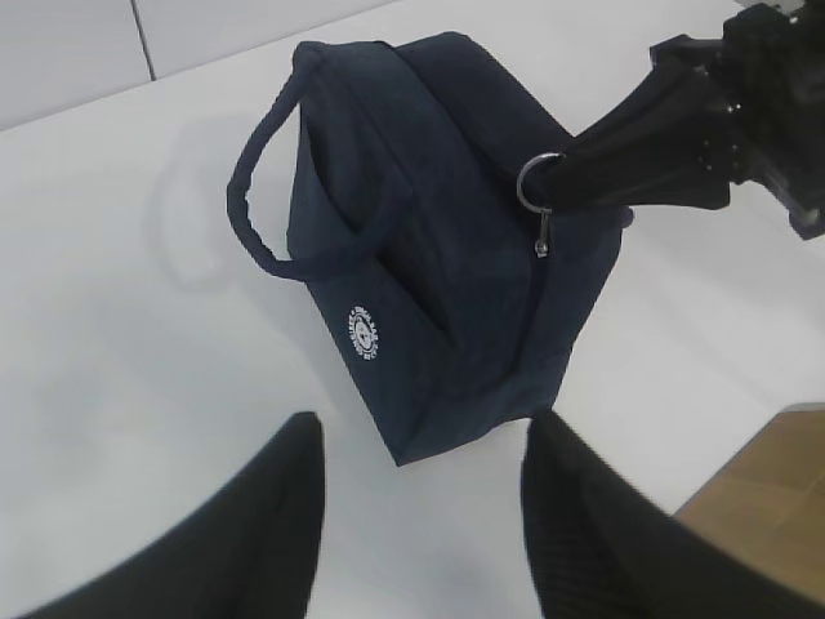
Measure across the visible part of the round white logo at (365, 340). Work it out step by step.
Physical size ~ 3.4 cm
Edges: (353, 308), (373, 359)
Apparent size = sqrt((373 - 353)**2 + (359 - 308)**2) = 55 px
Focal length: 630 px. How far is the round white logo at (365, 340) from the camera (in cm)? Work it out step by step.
Depth = focal length * physical size / apparent size = 630 * 3.4 / 55 = 38.9 cm
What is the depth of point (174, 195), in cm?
53.4
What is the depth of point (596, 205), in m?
0.29
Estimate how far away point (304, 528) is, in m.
0.10
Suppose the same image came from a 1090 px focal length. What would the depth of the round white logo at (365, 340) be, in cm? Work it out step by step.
Depth = focal length * physical size / apparent size = 1090 * 3.4 / 55 = 67.4 cm
